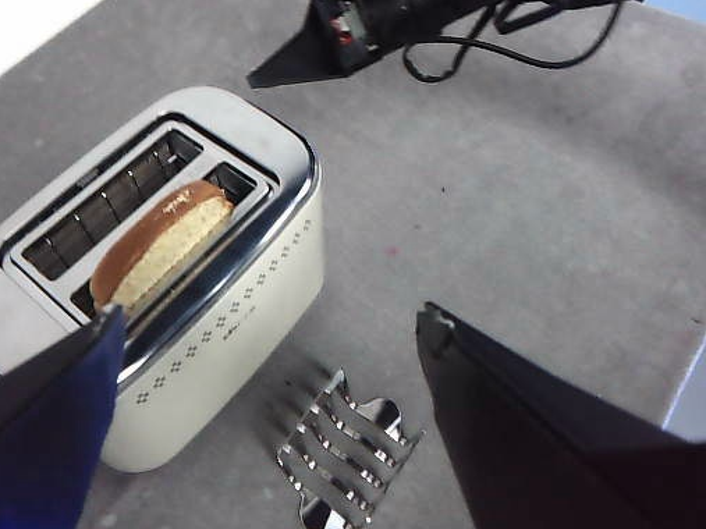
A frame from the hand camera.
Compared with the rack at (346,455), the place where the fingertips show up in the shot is higher.
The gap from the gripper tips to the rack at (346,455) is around 410 mm.
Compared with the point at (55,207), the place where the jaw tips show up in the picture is lower.
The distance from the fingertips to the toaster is 296 mm.
